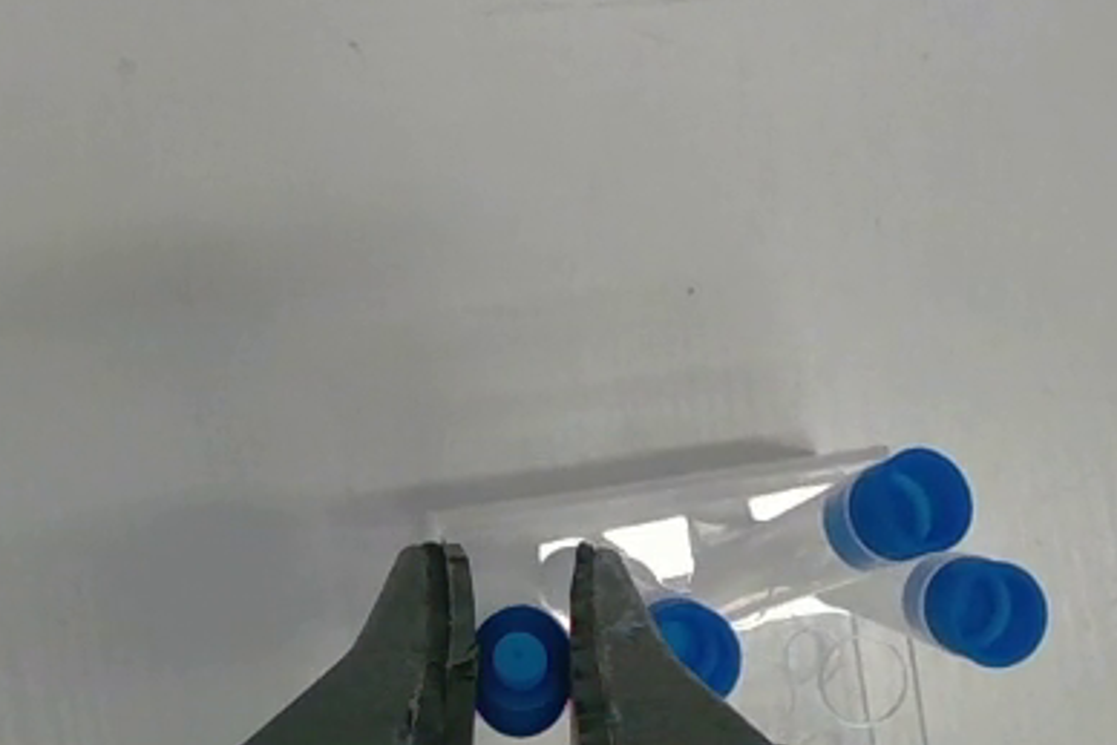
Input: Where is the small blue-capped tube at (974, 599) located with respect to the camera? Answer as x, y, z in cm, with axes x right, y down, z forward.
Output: [5.0, 2.0, 14.5]
